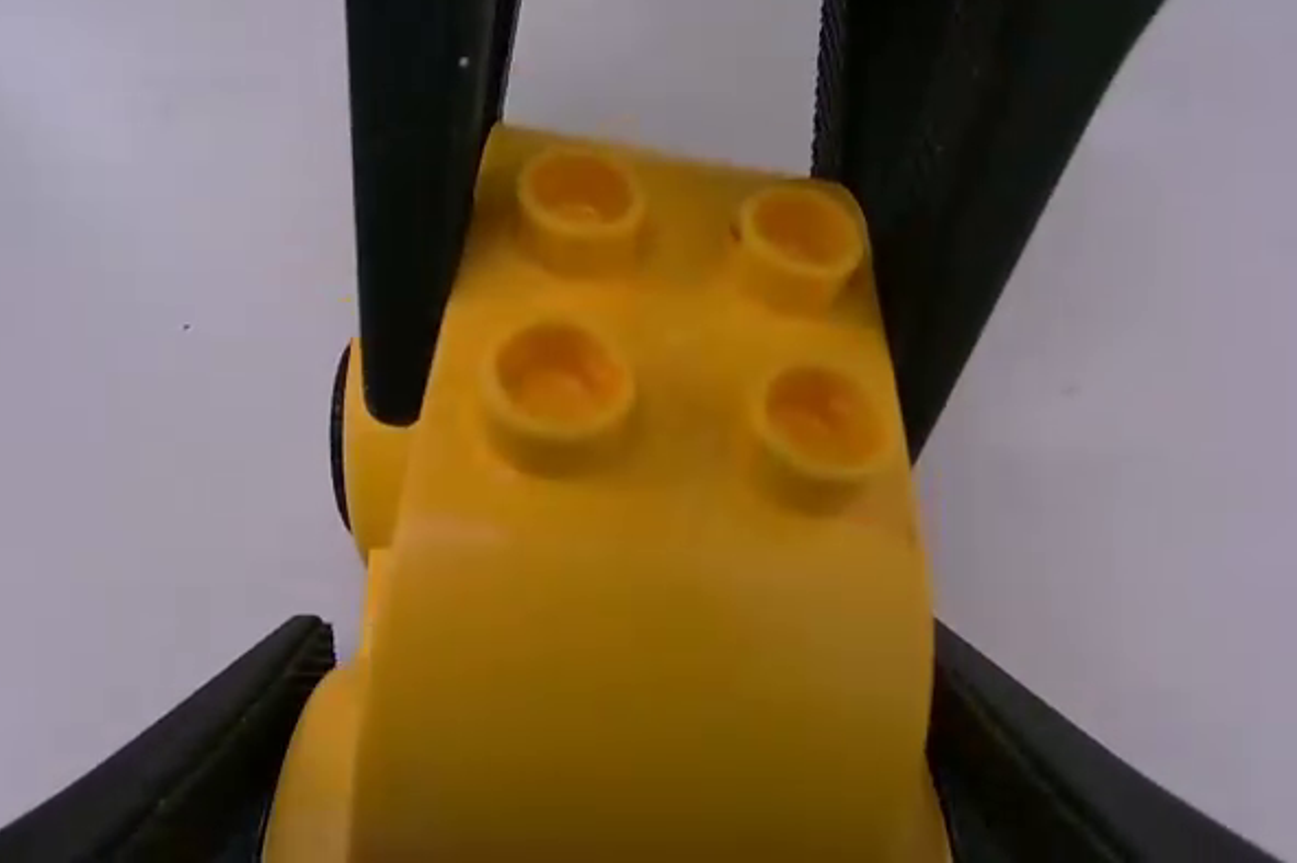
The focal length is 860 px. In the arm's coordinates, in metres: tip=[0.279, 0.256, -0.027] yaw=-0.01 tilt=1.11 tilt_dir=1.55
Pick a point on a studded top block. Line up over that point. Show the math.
Studded top block: pixel (651, 472)
Spot straight below the gripper: (604, 662)
Offset right in the image ≈ 0.003 m
Offset up in the image ≈ -0.005 m, after correcting for the viewing angle (in raw pixels, the point is above the landing spot)
Image right, in the arm's axes = (cos(yaw), sin(yaw)) = (cos(-0.01), sin(-0.01)) = (1.000, -0.010)
Image up, in the arm's axes = (-sin(yaw), cos(yaw)) = (0.010, 1.000)
Move = offset right × image right + offset up × image up = 0.003 × (1.000, -0.010) + (-0.005) × (0.010, 1.000) = (0.003, -0.005) m
Goal = tip + move = (0.279, 0.256) + (0.003, -0.005) = (0.282, 0.251) m
Length of the move = √(0.003² + (-0.005)²) = 0.006 m
Lined up already (within 0.02 m)? 0.006 < 0.02, so yes
